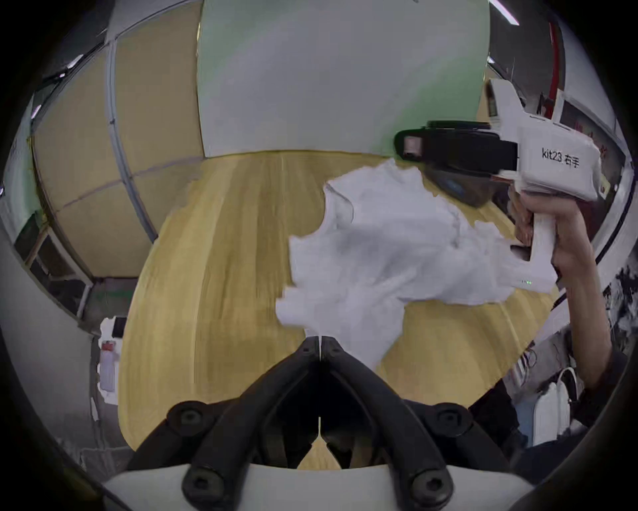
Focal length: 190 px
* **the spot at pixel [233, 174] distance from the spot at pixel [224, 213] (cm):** 18.5
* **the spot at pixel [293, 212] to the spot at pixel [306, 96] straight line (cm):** 43.6
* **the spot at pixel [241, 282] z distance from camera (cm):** 25.0
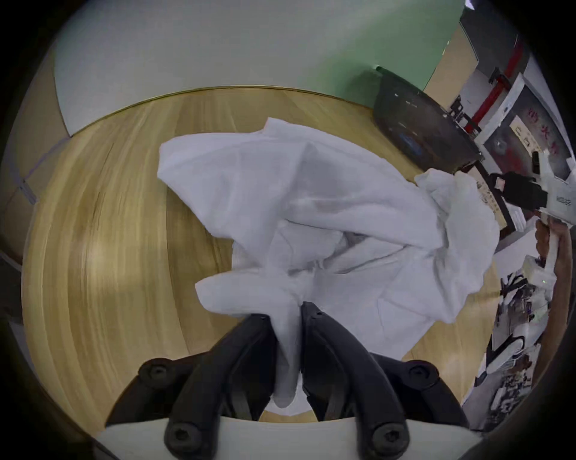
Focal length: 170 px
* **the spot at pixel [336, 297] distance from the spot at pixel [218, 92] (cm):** 40.1
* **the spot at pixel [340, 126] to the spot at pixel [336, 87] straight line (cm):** 21.0
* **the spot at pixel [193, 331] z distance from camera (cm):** 9.4
